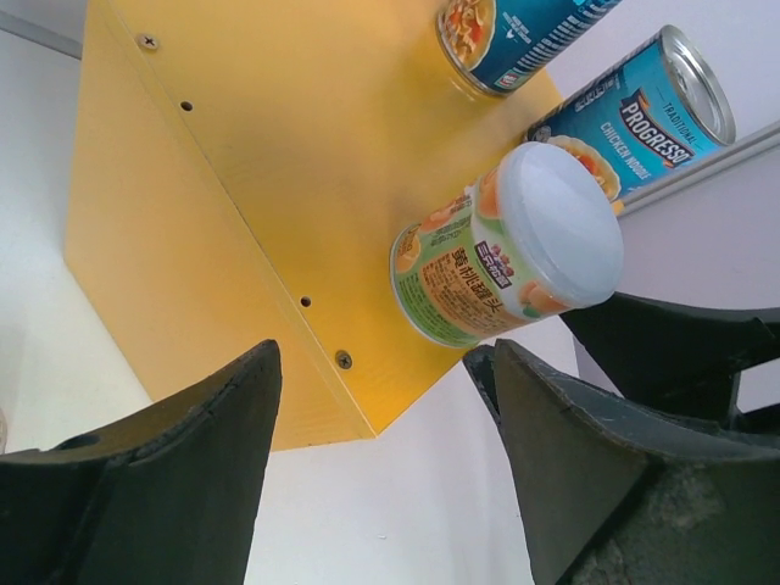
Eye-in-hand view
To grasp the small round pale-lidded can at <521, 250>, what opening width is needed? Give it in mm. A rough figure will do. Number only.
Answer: 67
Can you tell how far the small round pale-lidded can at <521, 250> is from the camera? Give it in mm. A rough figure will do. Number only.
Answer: 185
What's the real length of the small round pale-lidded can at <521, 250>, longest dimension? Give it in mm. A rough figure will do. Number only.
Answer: 110
